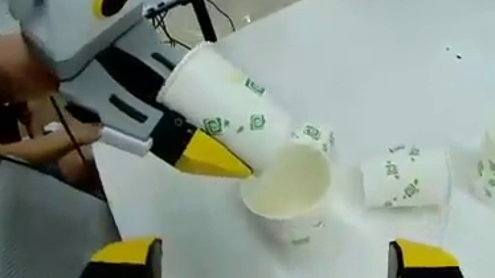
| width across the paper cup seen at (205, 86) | 45 mm |
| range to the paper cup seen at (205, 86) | 169 mm |
